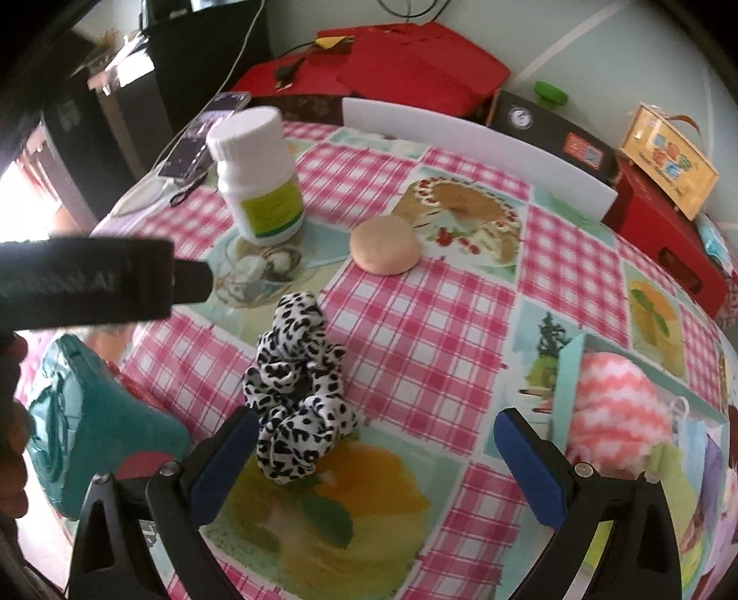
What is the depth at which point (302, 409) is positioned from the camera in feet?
0.371

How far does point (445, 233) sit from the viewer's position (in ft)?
0.693

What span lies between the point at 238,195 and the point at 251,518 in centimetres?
19.3

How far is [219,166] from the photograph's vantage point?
140mm

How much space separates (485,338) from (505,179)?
19.5 cm

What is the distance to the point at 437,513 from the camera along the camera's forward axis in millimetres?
120

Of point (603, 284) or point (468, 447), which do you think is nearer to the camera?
point (468, 447)

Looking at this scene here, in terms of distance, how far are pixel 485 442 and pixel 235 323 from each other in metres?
0.170

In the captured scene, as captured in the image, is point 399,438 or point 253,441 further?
point 399,438

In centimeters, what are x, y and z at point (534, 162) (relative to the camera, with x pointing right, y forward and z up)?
(19.7, 26.5, 20.1)

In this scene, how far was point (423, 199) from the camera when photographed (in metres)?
0.232

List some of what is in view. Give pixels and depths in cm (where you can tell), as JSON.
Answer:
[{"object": "white bottle", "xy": [258, 180], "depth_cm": 14.9}, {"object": "yellow box", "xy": [669, 177]}, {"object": "black-and-white leopard scrunchie", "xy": [297, 383], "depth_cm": 13.1}, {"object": "beige round sponge", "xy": [384, 247], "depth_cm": 18.5}, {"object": "pale teal box", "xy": [567, 392], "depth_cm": 12.7}, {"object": "white board", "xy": [479, 152], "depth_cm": 29.1}]

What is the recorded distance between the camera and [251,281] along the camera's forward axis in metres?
0.190

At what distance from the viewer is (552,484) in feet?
0.199

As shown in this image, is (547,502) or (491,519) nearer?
(547,502)

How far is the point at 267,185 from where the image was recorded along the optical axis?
15.5cm

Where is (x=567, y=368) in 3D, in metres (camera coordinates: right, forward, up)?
(0.115, 0.139, -0.026)

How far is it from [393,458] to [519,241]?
0.196 m
